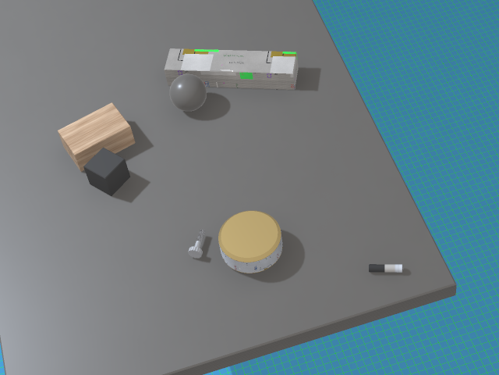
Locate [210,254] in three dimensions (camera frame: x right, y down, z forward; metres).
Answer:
(-0.054, 0.091, 1.409)

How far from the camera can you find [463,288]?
228.9 cm

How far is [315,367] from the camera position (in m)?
2.21

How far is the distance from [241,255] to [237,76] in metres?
0.34

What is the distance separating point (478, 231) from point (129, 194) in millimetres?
1137

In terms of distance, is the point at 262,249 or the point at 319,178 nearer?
the point at 262,249

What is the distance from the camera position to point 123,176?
1493mm

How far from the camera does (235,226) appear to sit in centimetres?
139.0

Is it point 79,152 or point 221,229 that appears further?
point 79,152

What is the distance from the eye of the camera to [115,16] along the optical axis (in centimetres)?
173.0

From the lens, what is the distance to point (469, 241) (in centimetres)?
236.5

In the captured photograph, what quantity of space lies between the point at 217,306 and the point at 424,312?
1.01 m

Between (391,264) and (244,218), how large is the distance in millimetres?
206

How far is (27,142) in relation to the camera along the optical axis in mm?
1574

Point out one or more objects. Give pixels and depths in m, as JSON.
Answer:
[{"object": "battery", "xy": [385, 268], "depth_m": 1.352}, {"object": "block", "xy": [107, 171], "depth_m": 1.464}]

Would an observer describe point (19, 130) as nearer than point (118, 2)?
Yes

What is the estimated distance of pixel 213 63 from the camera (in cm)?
158.3

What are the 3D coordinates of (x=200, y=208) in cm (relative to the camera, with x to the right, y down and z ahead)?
(-6.9, 2.9, 145.9)
